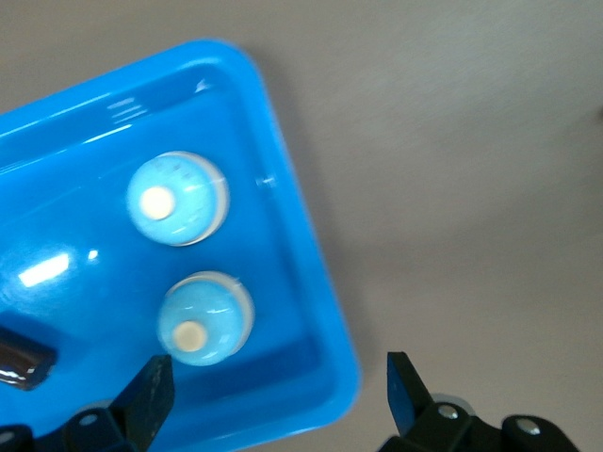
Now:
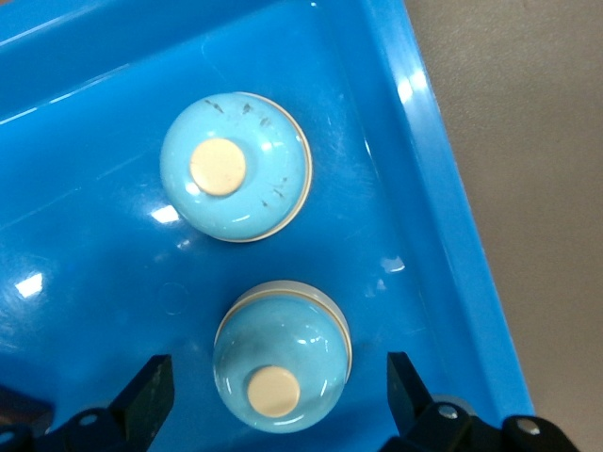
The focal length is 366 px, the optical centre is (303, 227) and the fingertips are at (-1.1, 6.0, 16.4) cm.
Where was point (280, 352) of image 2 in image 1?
[196, 313]
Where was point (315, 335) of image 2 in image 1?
[218, 303]
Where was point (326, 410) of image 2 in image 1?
[230, 350]
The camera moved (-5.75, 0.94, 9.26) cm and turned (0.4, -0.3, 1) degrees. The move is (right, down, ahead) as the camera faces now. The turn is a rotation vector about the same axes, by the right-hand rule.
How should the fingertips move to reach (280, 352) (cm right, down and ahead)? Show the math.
In image 1: (196, 313)
Lens distortion: small
Corrected for the turn = (196, 313) rotated by (-0.4, 0.3, -1) degrees = (199, 317)
Parallax in x = 199 - 280 = -81 px
Pixels from centre = 199 - 303 = -104 px
Depth = (focal length × move right - pixels from centre × move ahead) / parallax = (366 × (-5.75) - (-104) × 9.26) / (-81) = (-2104.5 - (-963.04)) / (-81) = -1141.46 / (-81) = 14.1 cm
Right of the camera = (x - centre x) × depth / focal length = (280 - 303) × 14.1 / 366 = -0.9 cm
Down from the camera = (y - centre y) × depth / focal length = (352 - 227) × 14.1 / 366 = 4.8 cm
Offset = (right, down, depth) - fingertips = (-0.9, 4.8, 14.1) - (-1.1, 6.0, 16.4) = (0.2, -1.2, -2.3) cm
Between the fingers? maybe
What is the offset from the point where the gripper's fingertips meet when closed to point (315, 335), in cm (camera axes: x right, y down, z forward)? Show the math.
In image 1: (218, 303)
Lens distortion: small
Corrected for the turn = (218, 303) rotated by (-0.4, 0.3, -1) degrees = (221, 307)
Parallax in x = 221 - 315 = -94 px
Pixels from centre = 221 - 303 = -82 px
Depth = (focal length × move right - pixels from centre × move ahead) / parallax = (366 × (-5.75) - (-82) × 9.26) / (-94) = (-2104.5 - (-759.32)) / (-94) = -1345.18 / (-94) = 14.3 cm
Right of the camera = (x - centre x) × depth / focal length = (315 - 303) × 14.3 / 366 = 0.5 cm
Down from the camera = (y - centre y) × depth / focal length = (335 - 227) × 14.3 / 366 = 4.2 cm
Offset = (right, down, depth) - fingertips = (0.5, 4.2, 14.3) - (-1.1, 6.0, 16.4) = (1.6, -1.8, -2.1) cm
Between the fingers? no
